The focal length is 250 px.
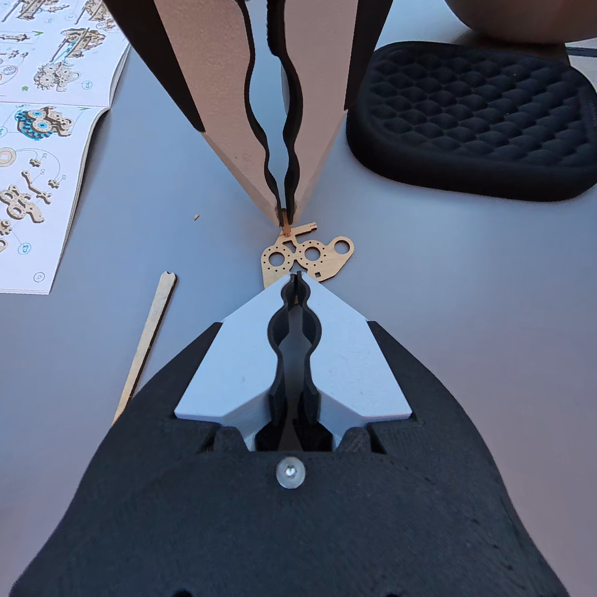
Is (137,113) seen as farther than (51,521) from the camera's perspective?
Yes

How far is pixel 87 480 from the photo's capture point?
53 mm

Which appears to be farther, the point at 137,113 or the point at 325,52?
the point at 137,113

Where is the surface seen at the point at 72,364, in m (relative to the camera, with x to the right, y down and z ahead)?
(-0.128, 0.037, 0.141)

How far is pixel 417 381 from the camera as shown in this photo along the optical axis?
0.239ft

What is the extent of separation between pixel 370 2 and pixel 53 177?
0.211 m

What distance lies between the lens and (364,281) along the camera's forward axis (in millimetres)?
160

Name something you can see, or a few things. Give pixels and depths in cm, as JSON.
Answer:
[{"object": "long wooden stick", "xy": [151, 336], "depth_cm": 14.4}, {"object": "peg", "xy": [286, 227], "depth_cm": 16.0}, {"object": "open instruction booklet", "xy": [42, 145], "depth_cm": 17.6}, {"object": "grey table", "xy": [452, 307], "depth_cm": 15.6}, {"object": "black quilted cushion", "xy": [478, 119], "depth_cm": 17.6}, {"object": "flat wooden plate", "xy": [323, 258], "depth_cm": 16.1}]

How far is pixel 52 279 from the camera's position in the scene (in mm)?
155

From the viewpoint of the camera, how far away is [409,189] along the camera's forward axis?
0.180 m

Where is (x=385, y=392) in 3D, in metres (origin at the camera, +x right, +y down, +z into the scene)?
(0.024, 0.026, 0.070)

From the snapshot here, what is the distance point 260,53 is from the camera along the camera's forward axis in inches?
8.57

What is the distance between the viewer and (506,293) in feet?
0.521

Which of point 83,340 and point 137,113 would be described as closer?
point 83,340

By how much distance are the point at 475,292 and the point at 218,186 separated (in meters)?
0.186

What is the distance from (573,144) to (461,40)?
14.5 cm

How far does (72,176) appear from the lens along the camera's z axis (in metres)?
0.172

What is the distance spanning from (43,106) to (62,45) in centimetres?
7.2
